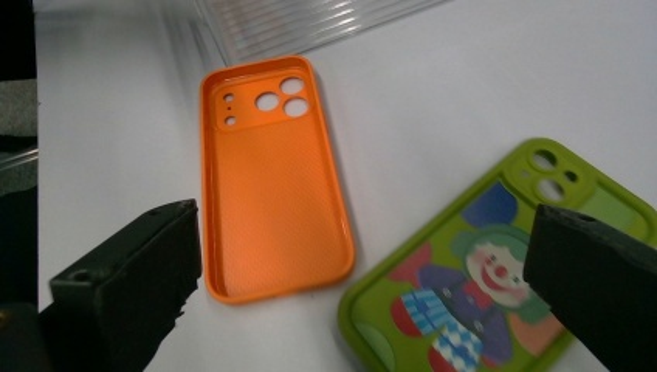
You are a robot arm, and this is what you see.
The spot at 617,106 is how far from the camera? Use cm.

Approximately 20.2 cm.

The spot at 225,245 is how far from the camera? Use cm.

Approximately 18.2 cm.

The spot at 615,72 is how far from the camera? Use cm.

Approximately 21.3 cm.

